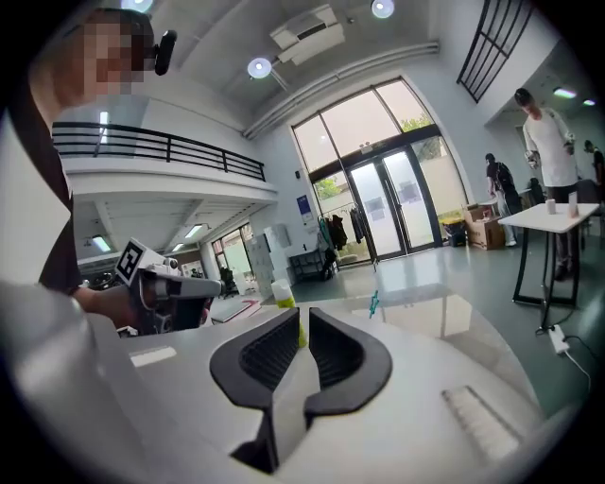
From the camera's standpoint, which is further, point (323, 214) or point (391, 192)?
point (323, 214)

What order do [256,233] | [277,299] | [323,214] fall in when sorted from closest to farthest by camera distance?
1. [277,299]
2. [323,214]
3. [256,233]

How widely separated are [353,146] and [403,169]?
1320 millimetres

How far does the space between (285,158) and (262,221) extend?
1.982 metres

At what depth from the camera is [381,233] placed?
10.227 feet

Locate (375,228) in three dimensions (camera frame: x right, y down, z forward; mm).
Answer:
(1683, -246, 3159)

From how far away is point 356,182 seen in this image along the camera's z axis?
3206mm

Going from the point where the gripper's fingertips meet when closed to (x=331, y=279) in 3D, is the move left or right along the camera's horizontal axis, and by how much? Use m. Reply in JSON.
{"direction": "right", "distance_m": 0.631}

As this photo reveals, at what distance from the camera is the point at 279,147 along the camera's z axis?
12.034ft

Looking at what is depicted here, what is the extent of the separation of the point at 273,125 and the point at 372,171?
3234 mm

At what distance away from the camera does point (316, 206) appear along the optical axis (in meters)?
3.483

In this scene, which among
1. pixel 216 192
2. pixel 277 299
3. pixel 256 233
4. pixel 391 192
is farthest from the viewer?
pixel 256 233

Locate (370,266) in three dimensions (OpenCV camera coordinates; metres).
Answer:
(1.553, 0.650, 3.170)

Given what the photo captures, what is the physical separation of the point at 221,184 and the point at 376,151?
11.322 feet

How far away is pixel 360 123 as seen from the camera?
2884 mm

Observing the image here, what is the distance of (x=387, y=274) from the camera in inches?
94.44

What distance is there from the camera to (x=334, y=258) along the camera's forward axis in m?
3.294

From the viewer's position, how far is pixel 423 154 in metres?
2.385

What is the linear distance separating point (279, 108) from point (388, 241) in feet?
14.659

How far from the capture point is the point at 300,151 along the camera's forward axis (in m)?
3.570

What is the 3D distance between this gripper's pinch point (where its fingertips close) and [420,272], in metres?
2.704

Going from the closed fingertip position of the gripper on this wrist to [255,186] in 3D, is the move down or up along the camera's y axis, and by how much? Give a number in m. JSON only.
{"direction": "up", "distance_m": 1.308}

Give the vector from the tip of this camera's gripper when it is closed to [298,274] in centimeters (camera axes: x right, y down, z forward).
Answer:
(-16.3, 93.4, 373.1)

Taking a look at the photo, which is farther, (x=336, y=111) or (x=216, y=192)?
(x=336, y=111)

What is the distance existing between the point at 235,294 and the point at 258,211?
10.531ft

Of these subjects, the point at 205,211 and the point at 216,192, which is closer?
the point at 216,192

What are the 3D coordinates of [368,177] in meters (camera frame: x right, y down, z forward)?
(1.508, -1.455, 3.062)
